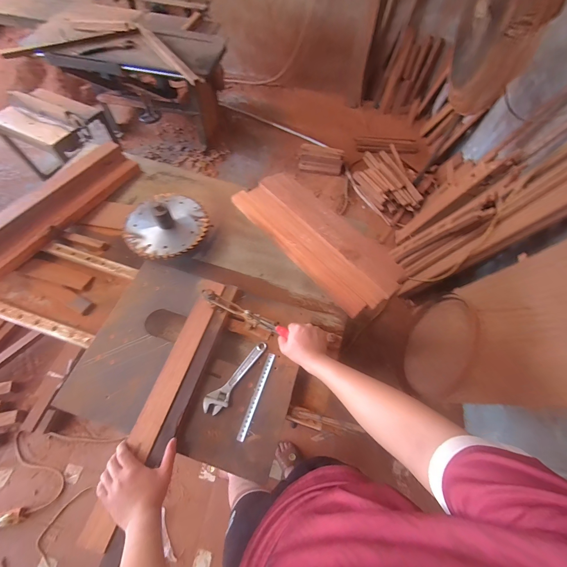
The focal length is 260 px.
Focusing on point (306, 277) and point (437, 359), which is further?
point (437, 359)

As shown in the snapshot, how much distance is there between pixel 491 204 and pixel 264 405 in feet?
4.395

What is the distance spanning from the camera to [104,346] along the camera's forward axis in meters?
0.641

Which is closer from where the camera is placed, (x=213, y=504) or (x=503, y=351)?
(x=503, y=351)

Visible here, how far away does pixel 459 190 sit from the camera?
4.986ft

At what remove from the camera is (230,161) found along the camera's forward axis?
2.382 metres

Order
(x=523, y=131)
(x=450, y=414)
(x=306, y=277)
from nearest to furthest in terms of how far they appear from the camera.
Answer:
1. (x=306, y=277)
2. (x=450, y=414)
3. (x=523, y=131)

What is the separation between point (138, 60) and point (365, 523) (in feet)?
6.636

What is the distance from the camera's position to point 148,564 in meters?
0.383

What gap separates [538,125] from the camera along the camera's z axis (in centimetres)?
138.6

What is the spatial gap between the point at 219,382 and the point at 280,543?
320mm

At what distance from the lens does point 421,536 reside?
0.273m

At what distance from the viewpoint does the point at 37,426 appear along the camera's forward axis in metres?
1.240

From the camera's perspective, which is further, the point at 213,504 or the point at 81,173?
the point at 213,504

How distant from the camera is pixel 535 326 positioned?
89.0cm

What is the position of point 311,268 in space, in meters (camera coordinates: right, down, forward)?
(0.088, -0.045, 0.821)

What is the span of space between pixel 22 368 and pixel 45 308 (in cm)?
109.7

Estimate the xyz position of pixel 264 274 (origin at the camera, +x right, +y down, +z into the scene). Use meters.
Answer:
(-0.060, -0.030, 0.841)

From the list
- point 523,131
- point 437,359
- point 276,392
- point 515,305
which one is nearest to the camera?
point 276,392

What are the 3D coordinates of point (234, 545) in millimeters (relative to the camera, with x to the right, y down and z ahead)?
(-113, 607, 607)

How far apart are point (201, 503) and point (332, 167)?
237.6 cm

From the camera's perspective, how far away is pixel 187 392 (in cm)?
59.4

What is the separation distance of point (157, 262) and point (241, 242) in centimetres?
26.6
